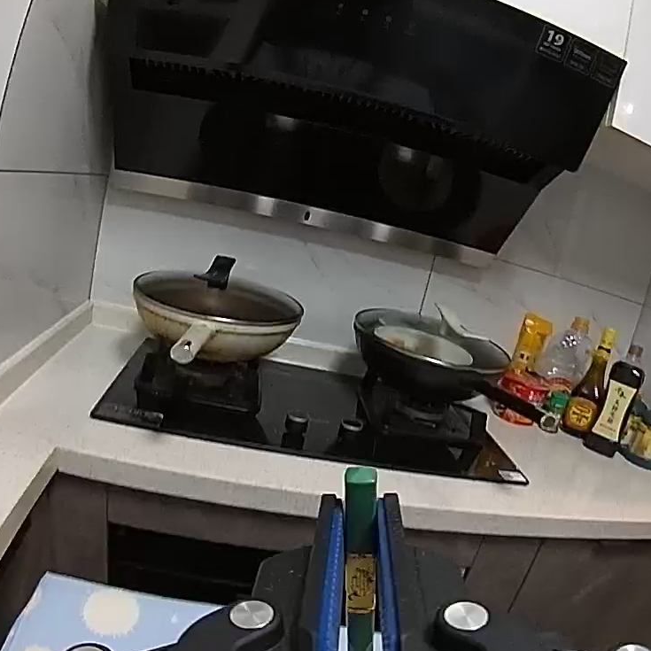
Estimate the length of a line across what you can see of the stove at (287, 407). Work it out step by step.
Real size ≈ 72.6 cm
Edge pixels: (115, 379), (494, 441)
Size in the image = √((494 - 115)² + (441 - 379)²) = 384 px
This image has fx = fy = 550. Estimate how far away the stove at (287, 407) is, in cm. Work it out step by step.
Distance = focal length × real size / size in the image = 550 × 72.6 / 384 = 104.0 cm
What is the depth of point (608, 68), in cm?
78.5
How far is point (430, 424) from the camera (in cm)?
105.1
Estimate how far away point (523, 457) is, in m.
1.07
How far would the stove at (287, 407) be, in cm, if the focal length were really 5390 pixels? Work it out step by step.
Distance = focal length × real size / size in the image = 5390 × 72.6 / 384 = 1019.0 cm
